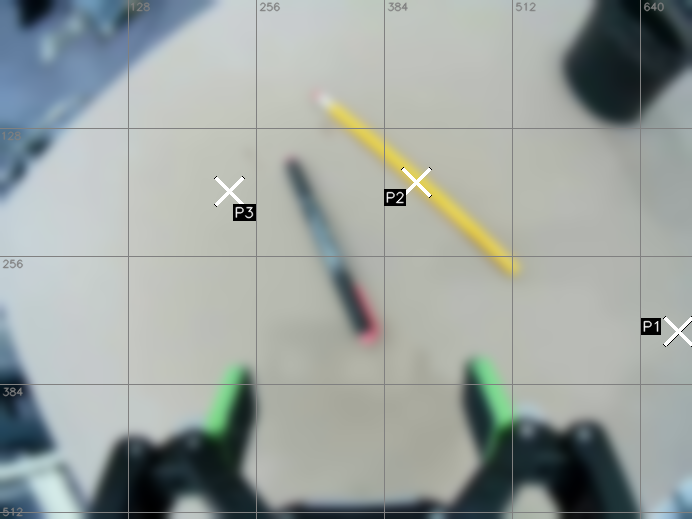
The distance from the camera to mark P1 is 21.2cm.
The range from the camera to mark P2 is 24.9cm.
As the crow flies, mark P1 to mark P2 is 22.9cm.
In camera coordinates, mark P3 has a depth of 27.4cm.
